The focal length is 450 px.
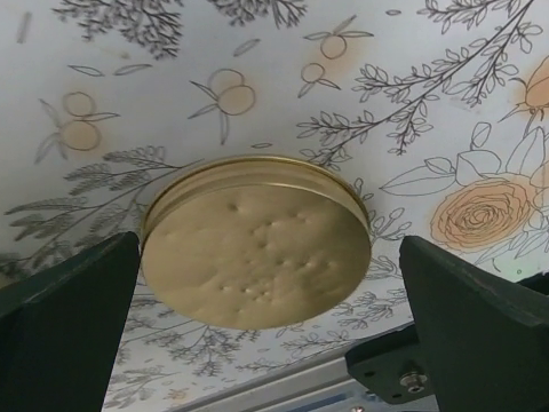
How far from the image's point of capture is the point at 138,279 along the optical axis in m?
0.18

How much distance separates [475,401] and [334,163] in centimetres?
7.7

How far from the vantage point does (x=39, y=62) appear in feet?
0.38

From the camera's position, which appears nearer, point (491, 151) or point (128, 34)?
point (128, 34)

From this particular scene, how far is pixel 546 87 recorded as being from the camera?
0.13m

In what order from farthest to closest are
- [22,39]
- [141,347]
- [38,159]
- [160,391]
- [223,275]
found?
[160,391] → [141,347] → [223,275] → [38,159] → [22,39]

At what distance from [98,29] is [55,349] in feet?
0.25

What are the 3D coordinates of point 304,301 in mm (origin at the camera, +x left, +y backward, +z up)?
(-12, -173, -36)

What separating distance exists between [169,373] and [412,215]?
0.514 feet

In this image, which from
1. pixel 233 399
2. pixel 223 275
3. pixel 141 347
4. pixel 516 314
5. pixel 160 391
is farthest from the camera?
pixel 233 399

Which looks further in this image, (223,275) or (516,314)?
(223,275)

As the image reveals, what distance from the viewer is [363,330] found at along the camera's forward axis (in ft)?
0.73

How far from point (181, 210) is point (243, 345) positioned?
4.39 inches

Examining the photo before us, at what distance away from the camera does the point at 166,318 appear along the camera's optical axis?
0.20 meters

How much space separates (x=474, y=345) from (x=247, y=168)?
7.8 cm

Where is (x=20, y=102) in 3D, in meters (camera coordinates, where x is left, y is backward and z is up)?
(0.071, -0.122, 0.029)

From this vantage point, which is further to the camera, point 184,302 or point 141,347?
point 141,347

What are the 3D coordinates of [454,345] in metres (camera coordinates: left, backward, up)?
(-0.043, -0.107, -0.033)

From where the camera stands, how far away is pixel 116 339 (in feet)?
0.43

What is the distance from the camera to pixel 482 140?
143 mm

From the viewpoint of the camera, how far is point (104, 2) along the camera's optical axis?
0.10m

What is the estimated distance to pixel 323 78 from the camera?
0.12 meters
